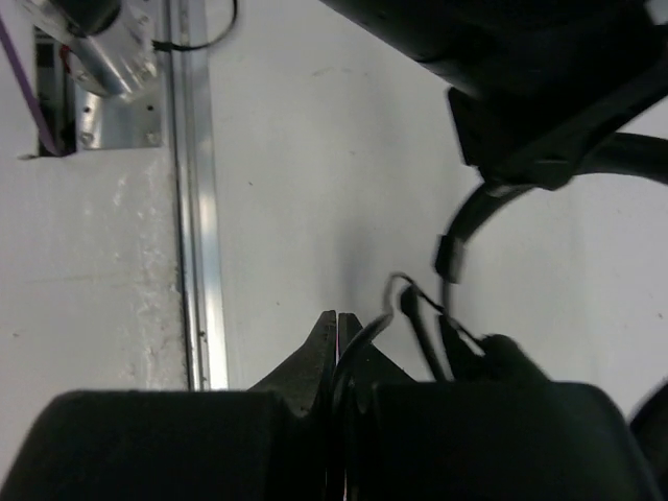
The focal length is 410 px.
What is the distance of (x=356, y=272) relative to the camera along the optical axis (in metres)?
0.43

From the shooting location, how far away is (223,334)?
406mm

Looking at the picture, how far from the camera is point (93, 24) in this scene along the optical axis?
1.015 ft

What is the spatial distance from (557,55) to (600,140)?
0.07 m

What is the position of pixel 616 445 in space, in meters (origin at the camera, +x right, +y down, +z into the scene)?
(0.021, 0.015, 0.031)

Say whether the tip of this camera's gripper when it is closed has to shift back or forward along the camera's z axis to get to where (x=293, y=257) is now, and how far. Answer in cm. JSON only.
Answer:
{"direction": "forward", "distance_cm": 27.4}

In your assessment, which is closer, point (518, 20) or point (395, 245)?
point (518, 20)

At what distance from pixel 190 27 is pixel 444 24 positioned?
40.1 cm

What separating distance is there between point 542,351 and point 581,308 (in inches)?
2.71

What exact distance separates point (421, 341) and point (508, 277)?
0.405 feet

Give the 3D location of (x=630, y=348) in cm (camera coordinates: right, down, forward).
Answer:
(33.2, 10.8, 46.2)

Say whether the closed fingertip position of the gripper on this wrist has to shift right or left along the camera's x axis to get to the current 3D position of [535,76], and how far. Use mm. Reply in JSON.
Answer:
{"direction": "right", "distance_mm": 72}

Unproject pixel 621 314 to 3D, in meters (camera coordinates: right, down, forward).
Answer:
(0.323, 0.070, 0.465)

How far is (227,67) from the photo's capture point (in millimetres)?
432

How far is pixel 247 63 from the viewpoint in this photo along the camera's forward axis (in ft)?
1.43

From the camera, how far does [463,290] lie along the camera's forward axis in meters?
0.44

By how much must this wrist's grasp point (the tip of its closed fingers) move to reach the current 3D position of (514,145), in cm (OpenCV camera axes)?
(7.6, -6.9, 2.4)

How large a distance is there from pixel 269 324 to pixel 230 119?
8.50 inches

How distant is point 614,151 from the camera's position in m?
0.22

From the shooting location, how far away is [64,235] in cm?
39.1

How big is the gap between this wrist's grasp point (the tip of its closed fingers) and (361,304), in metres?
0.28

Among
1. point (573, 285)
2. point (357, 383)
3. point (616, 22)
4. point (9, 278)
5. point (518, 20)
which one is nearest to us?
point (357, 383)

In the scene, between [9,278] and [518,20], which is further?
[9,278]

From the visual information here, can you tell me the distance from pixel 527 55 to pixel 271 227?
0.32 metres

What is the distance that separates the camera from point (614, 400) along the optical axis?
454 millimetres

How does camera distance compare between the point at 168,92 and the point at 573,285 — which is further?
the point at 573,285

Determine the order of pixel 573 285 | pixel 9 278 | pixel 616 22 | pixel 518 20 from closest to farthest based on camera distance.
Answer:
pixel 518 20 < pixel 616 22 < pixel 9 278 < pixel 573 285
